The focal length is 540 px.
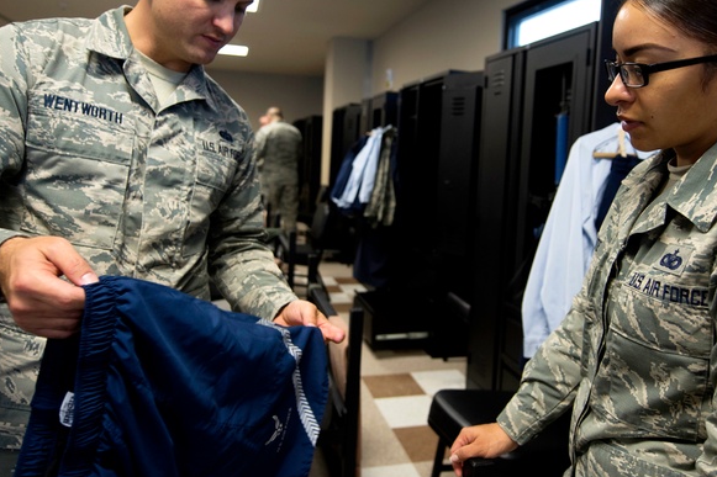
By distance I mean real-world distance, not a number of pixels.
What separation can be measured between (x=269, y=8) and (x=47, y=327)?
596cm

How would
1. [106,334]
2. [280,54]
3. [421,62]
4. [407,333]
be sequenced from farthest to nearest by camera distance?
[280,54] → [421,62] → [407,333] → [106,334]

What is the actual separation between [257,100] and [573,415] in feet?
36.6

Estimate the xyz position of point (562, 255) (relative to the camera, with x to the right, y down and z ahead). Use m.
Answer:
(0.76, 0.06, 1.99)

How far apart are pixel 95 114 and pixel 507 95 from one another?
2039mm

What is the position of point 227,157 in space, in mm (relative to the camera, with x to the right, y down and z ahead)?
(-299, -194, 1232)

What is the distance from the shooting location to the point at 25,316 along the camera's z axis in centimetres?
72

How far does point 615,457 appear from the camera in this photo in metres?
0.87

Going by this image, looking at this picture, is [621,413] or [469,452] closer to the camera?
[621,413]

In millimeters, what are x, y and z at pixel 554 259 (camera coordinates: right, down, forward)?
(744, 70, 2012)

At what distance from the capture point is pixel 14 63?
100 cm

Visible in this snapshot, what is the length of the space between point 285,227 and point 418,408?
13.6 ft

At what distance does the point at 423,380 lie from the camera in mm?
3299

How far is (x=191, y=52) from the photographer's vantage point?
111 cm

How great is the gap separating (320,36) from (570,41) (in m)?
5.89

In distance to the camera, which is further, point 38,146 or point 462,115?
point 462,115

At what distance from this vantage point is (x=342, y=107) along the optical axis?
6.95 m

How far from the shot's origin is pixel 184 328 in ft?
2.52

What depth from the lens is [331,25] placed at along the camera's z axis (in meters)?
6.72

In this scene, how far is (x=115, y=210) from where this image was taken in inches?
41.8

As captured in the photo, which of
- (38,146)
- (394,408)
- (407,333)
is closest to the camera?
(38,146)

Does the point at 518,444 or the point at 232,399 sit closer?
the point at 232,399

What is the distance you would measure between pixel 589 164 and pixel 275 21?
18.6 ft
